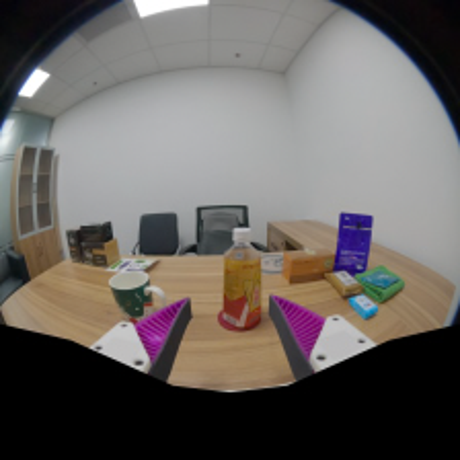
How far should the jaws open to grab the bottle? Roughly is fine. Maybe 6 cm.
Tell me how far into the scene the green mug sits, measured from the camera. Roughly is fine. About 27 cm from the camera.
